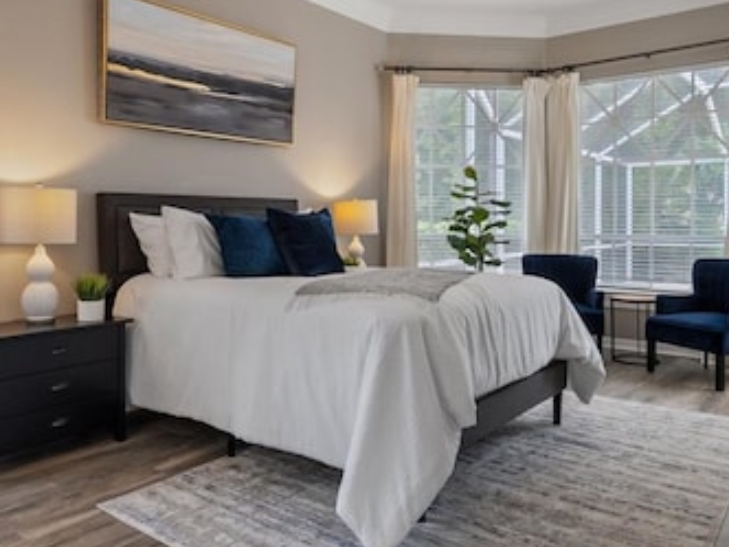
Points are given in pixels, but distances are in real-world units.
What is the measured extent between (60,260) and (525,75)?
4.48m

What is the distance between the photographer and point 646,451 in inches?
138

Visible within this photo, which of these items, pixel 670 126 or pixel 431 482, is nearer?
pixel 431 482

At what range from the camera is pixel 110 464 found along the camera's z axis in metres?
3.24

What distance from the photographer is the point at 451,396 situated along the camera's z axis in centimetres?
260

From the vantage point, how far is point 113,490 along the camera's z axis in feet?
9.67

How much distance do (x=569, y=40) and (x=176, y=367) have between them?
15.7 ft

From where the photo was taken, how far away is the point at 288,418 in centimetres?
291

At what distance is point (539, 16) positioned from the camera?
6160 mm

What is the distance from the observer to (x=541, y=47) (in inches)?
247

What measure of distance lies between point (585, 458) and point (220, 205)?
269 centimetres

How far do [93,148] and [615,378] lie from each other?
3956 millimetres

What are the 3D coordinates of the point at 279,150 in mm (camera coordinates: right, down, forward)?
(-657, -960, 5047)

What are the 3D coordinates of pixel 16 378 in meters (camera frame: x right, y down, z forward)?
(-1.58, 0.47, 3.05)

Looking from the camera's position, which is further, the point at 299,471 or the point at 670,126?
the point at 670,126

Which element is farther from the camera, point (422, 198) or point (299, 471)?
point (422, 198)

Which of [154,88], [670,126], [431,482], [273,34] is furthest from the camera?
[670,126]

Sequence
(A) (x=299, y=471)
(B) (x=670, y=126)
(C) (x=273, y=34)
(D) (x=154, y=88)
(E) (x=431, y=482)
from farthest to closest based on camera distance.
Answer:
(B) (x=670, y=126), (C) (x=273, y=34), (D) (x=154, y=88), (A) (x=299, y=471), (E) (x=431, y=482)

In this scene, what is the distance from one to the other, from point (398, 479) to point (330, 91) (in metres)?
3.82

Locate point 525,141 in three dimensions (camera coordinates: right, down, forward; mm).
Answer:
(1524, -1262, 6227)

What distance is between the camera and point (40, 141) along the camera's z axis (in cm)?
356

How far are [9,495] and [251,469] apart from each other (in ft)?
3.33

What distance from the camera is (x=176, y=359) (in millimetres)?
3425
